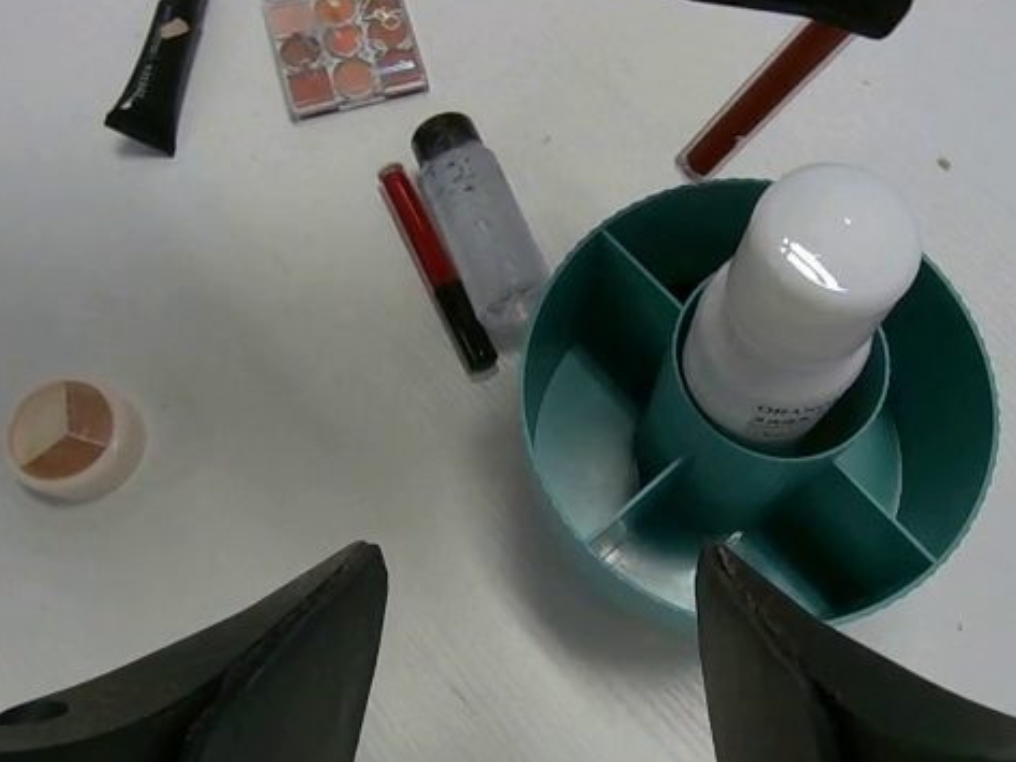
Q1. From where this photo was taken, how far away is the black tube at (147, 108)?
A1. Close to 14.7 inches.

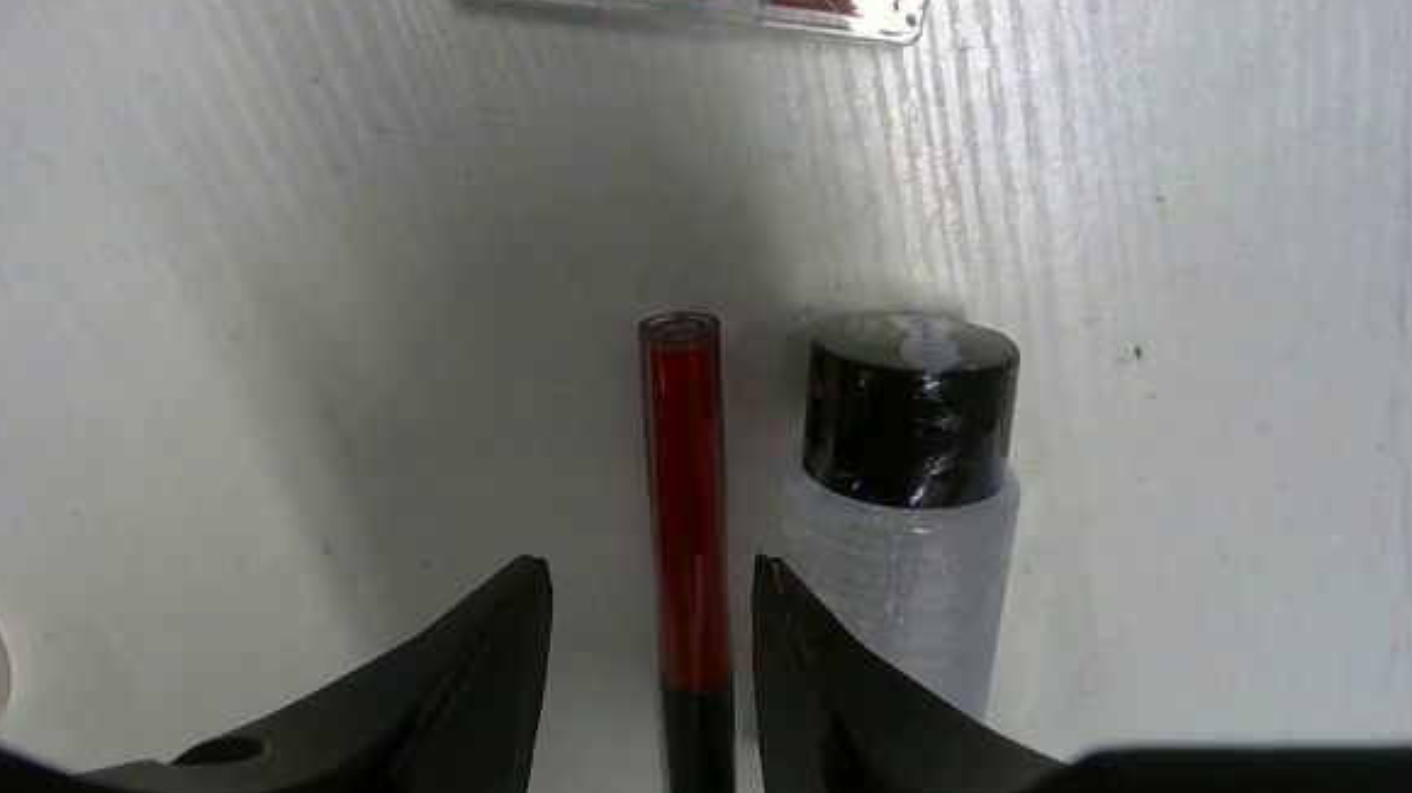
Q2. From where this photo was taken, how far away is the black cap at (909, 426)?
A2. Close to 5.0 inches.

